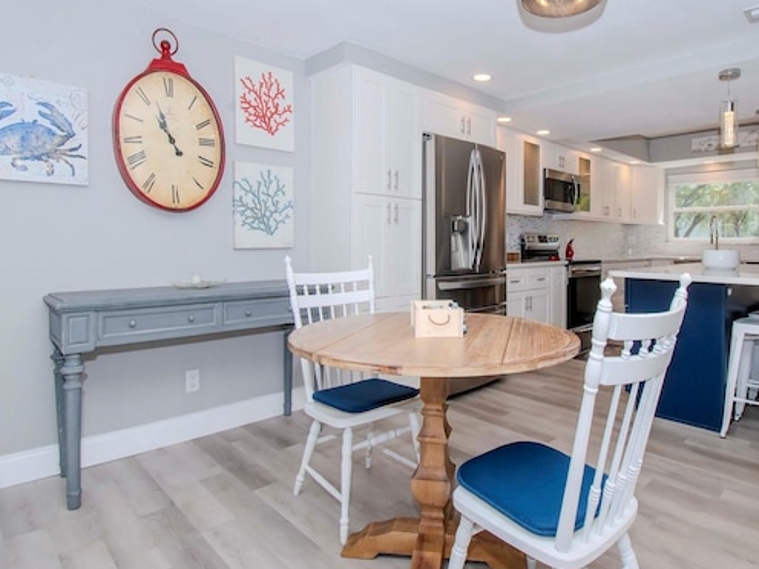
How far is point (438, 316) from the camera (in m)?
1.682
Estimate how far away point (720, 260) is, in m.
3.234
